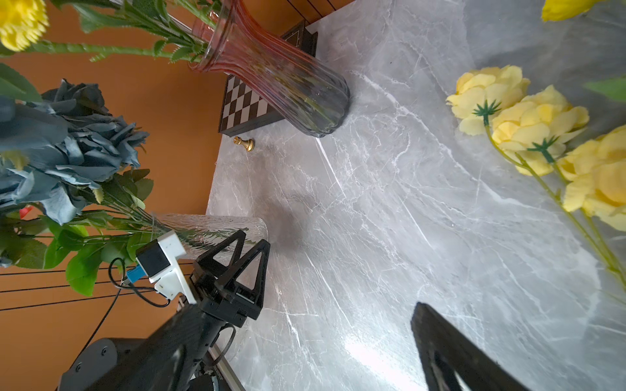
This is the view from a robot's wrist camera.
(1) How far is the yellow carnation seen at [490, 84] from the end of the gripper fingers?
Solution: Distance is 24.3 cm.
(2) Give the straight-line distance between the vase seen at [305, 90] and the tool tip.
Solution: That's about 28.0 cm.
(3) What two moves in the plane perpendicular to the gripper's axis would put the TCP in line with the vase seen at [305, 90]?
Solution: You'd move 0.4 cm left and 6.8 cm up.
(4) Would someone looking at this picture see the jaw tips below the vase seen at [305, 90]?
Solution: Yes.
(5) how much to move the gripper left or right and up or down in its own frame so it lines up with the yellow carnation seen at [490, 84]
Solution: Shift 16.7 cm right and 7.9 cm up.
